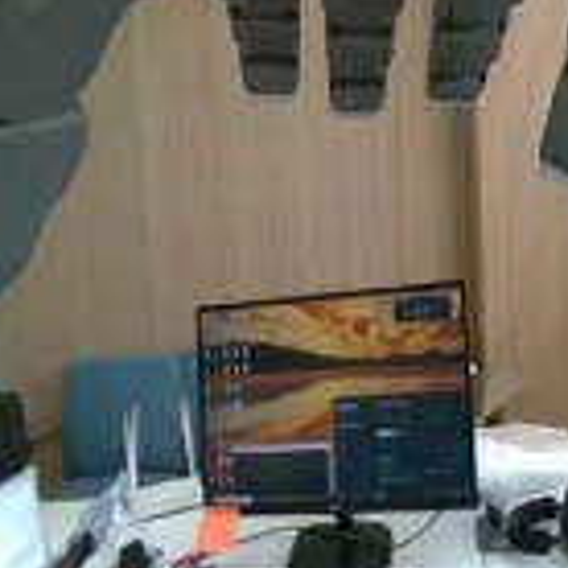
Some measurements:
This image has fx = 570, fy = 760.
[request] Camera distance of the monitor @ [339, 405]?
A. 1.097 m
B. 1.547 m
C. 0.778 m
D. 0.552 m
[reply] A
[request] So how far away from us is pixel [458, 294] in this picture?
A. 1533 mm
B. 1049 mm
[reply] B
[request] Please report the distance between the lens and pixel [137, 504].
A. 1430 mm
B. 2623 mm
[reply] A
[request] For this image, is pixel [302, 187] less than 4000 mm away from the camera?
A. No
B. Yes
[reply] B
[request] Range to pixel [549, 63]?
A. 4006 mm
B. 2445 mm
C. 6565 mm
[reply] B
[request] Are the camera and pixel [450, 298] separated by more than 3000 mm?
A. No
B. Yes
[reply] A
